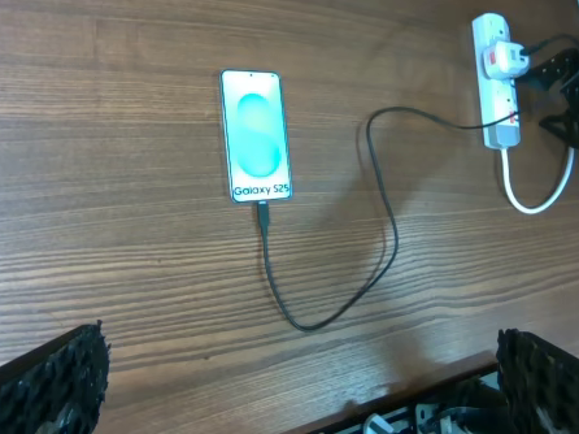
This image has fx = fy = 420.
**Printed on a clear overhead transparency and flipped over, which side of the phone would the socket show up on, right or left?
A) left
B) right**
A)

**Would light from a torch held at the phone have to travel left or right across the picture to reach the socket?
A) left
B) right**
B)

